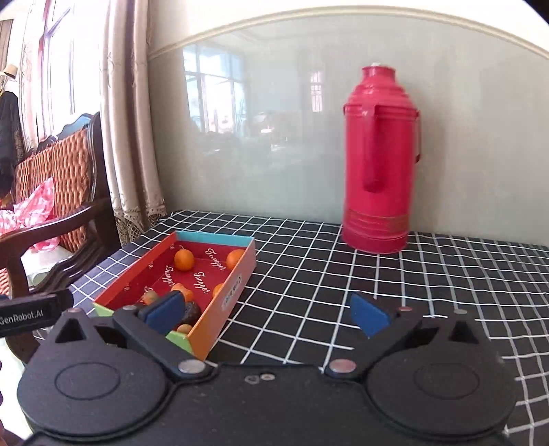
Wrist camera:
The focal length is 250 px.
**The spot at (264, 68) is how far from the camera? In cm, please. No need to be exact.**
54

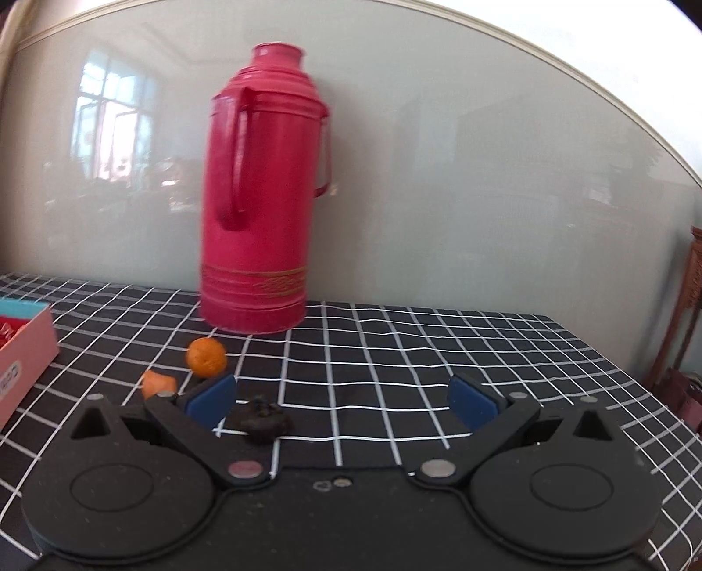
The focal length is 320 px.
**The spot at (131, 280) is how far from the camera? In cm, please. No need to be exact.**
48

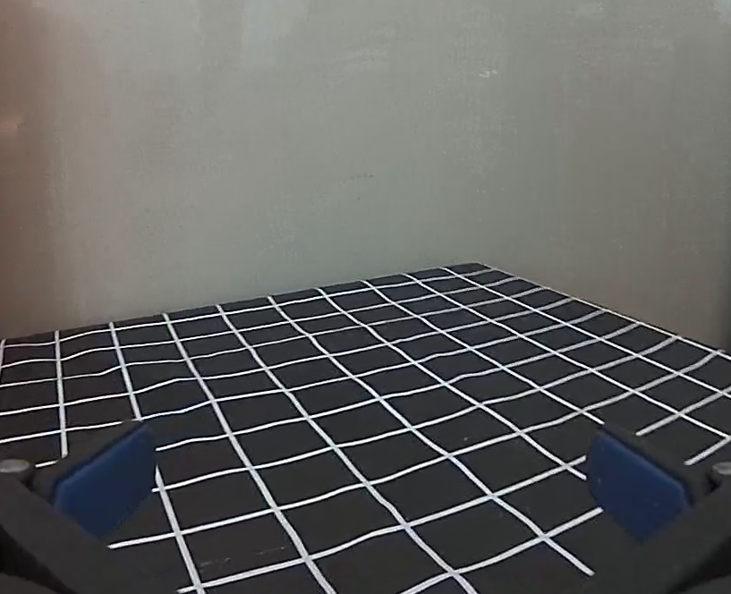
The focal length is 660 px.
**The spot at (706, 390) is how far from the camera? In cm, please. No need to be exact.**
37

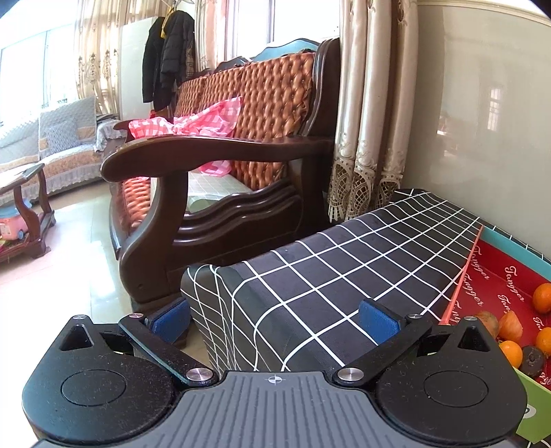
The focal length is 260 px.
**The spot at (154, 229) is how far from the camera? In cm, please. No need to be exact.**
51

